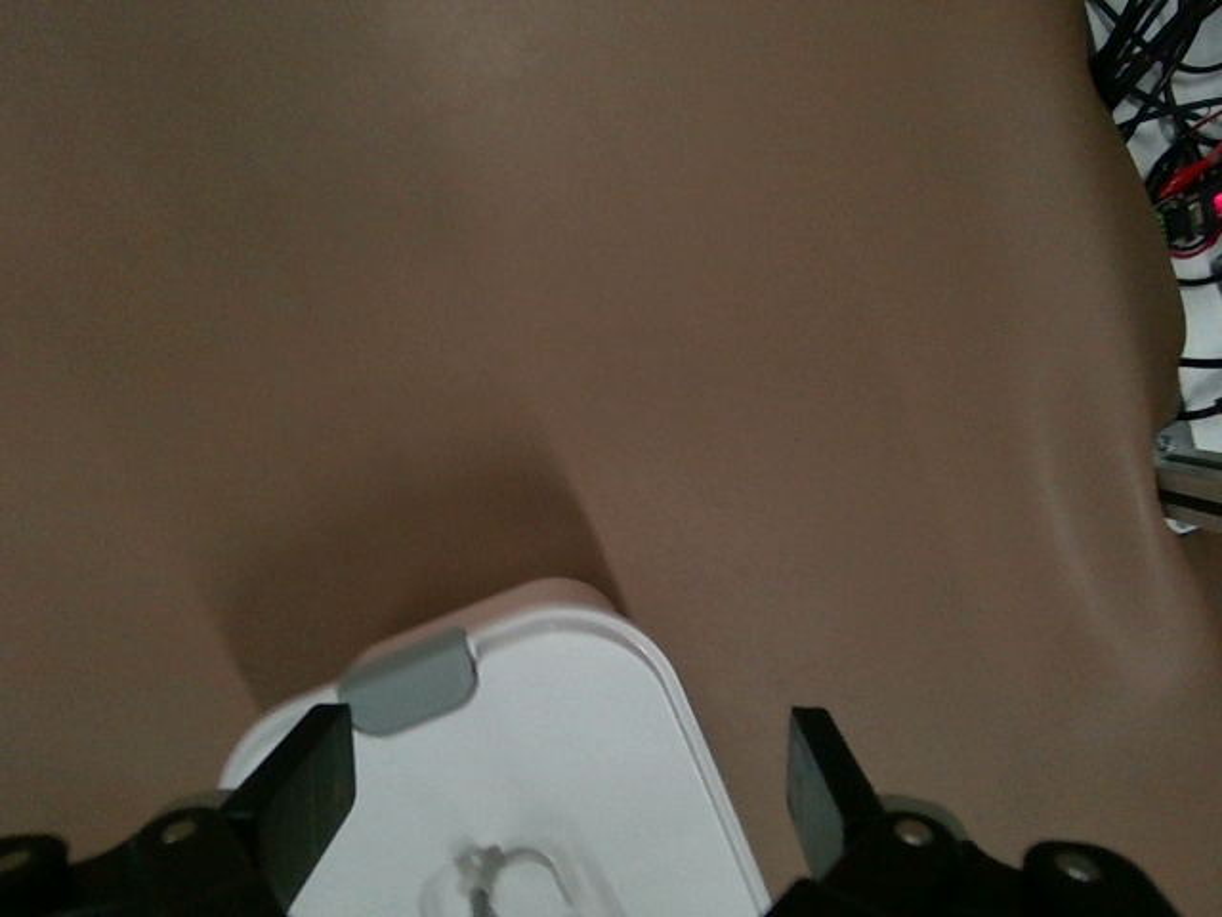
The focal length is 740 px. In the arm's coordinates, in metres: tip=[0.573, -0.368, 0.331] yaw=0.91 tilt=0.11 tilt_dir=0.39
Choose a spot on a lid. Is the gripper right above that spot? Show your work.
Lid: at (541, 782)
Where the gripper would land: (555, 490)
Error right in the image ≈ -0.012 m
Error up in the image ≈ -0.118 m
Image right, in the arm's axes = (cos(yaw), sin(yaw)) = (cos(0.91), sin(0.91)) = (0.614, 0.790)
Image up, in the arm's axes = (-sin(yaw), cos(yaw)) = (-0.790, 0.614)
Move = error right · image right + error up · image up = -0.012 · (0.614, 0.790) + (-0.118) · (-0.790, 0.614) = (0.086, -0.082) m
Goal = tip + move = (0.573, -0.368) + (0.086, -0.082) = (0.659, -0.450) m
Length of the move = √(0.086² + (-0.082)²) = 0.119 m
Lined up (within 0.02 m)? 0.119 ≥ 0.02, so no
